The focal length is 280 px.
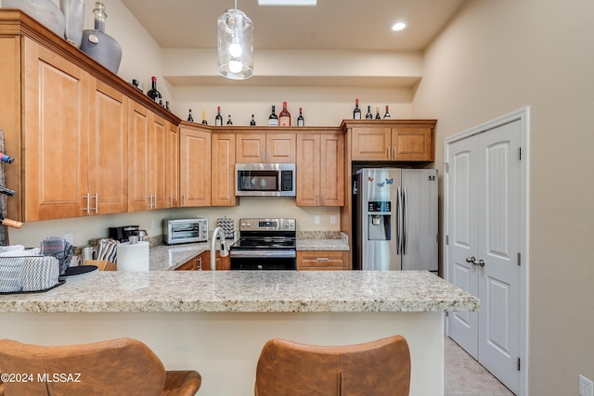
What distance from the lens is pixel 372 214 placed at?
3.02m

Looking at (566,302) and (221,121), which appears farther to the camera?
(221,121)

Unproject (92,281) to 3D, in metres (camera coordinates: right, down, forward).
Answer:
(-0.86, 0.35, 1.16)

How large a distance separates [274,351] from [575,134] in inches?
79.0

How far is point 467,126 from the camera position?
2570 millimetres

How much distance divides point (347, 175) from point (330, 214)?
682mm

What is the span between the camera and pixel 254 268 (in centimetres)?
311

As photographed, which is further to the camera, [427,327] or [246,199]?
[246,199]

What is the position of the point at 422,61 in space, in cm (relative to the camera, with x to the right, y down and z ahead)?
(157, -171, 345)

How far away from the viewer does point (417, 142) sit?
3.22 metres

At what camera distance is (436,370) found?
1.07m

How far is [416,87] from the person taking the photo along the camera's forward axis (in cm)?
367

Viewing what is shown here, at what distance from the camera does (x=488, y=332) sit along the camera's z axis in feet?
7.48

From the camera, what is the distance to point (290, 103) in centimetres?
383

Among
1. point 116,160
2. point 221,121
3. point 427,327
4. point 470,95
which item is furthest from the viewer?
point 221,121

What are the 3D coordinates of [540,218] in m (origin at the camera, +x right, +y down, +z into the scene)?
(1.60, 0.13, 1.81)

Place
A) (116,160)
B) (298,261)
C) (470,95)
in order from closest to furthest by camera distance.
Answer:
(116,160)
(470,95)
(298,261)

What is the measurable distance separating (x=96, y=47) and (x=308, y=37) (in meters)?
2.18

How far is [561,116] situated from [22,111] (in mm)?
2942

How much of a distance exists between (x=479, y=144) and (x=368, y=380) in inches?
92.5

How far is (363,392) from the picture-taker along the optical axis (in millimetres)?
753

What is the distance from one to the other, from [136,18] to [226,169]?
181cm

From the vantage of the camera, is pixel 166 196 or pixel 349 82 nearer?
pixel 166 196
